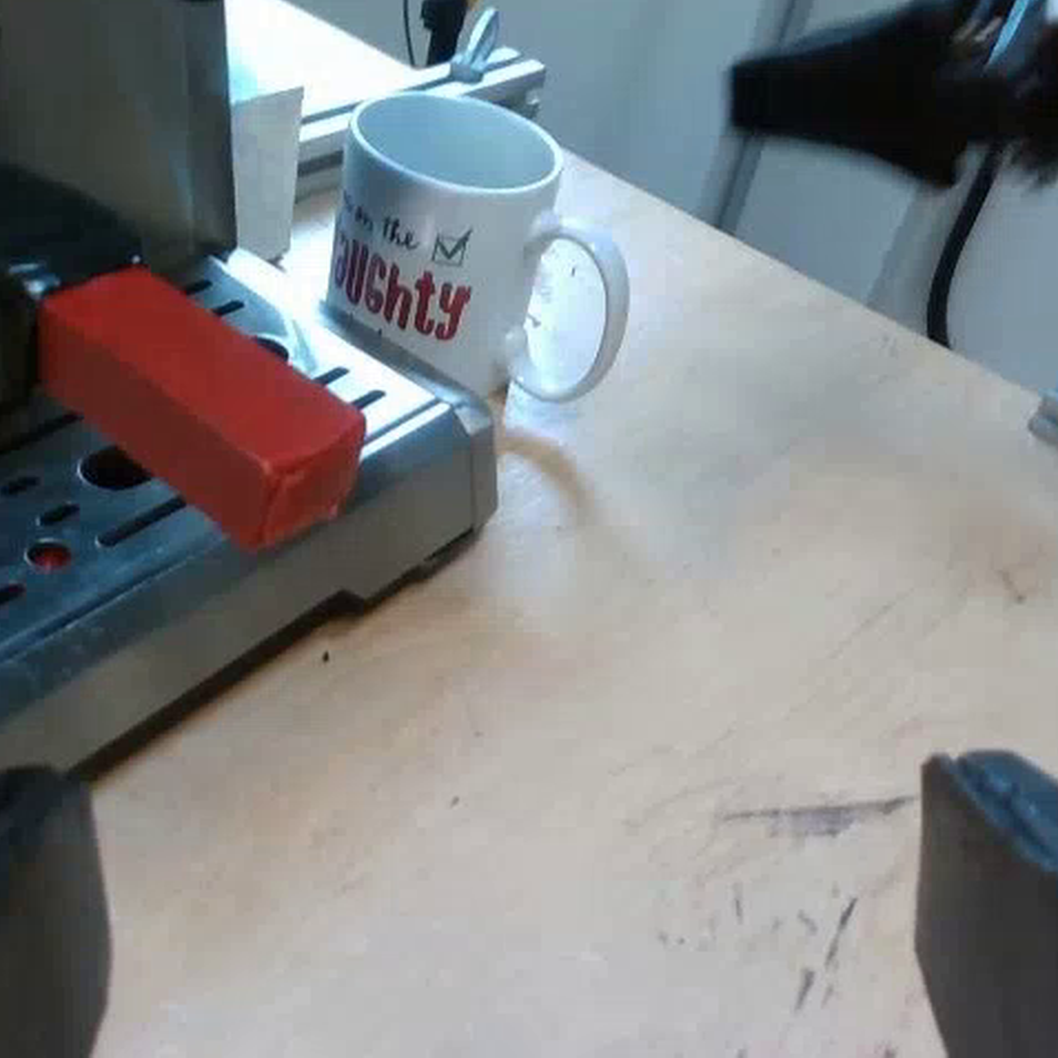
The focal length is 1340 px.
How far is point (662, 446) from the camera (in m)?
0.545
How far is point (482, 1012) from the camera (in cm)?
33.8
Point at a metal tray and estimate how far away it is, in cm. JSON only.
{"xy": [404, 471], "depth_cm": 41.2}
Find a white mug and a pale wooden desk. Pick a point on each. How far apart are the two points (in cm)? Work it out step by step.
White mug: pixel (449, 238), depth ≈ 48.1 cm
Pale wooden desk: pixel (713, 659), depth ≈ 45.4 cm
Difference across the image ≈ 17.4 cm
Depth difference = 48.1 - 45.4 = 2.7 cm
Total distance = sqrt(difference across the image^2 + depth difference^2) = sqrt(17.4^2 + 2.7^2) = 17.6 cm
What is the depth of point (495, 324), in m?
0.516
